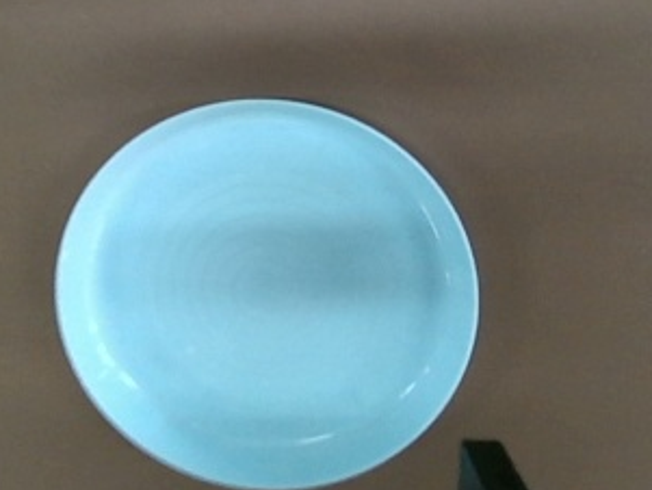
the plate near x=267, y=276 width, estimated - 19cm
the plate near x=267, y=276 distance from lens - 38cm
